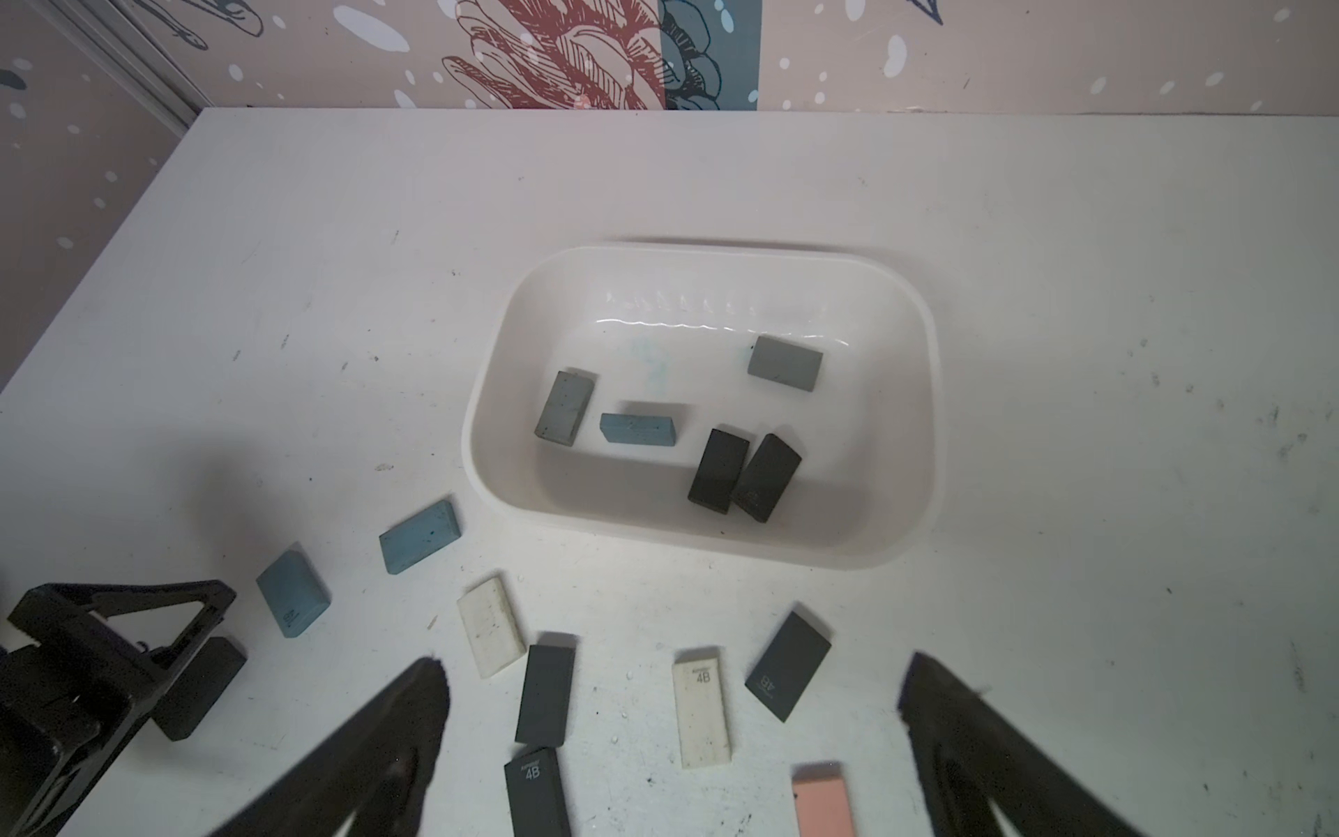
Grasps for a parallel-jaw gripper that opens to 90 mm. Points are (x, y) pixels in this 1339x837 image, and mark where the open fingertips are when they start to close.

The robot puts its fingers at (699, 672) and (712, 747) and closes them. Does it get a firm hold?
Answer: No

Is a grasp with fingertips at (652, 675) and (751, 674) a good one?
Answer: No

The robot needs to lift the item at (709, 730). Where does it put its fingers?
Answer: [[695, 636], [709, 792]]

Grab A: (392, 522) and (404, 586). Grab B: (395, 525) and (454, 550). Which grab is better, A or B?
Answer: A

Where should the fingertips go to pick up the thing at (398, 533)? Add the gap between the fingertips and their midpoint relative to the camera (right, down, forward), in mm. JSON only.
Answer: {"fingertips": [[414, 504], [434, 573]], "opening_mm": 46, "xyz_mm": [-158, 74, 301]}

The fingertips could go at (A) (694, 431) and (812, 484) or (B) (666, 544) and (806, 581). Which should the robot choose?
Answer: A

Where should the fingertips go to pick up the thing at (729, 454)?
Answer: [[680, 467], [814, 489]]

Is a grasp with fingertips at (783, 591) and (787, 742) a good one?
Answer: No

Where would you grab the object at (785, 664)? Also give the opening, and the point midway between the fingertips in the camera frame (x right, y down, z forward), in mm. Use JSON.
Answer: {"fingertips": [[750, 631], [824, 699]], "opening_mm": 47, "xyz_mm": [62, 126, 254]}

